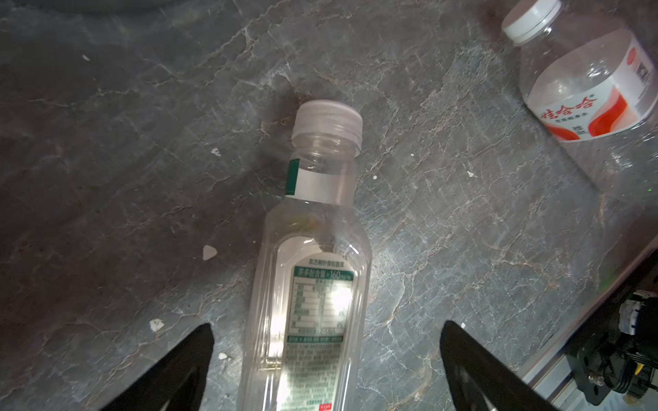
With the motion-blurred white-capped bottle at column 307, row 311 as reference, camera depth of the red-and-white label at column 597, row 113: farther.
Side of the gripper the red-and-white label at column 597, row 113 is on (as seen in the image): right
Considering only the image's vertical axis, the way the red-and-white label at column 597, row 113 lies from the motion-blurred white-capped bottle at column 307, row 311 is up.
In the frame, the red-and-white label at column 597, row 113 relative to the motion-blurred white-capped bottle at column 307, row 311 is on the right.
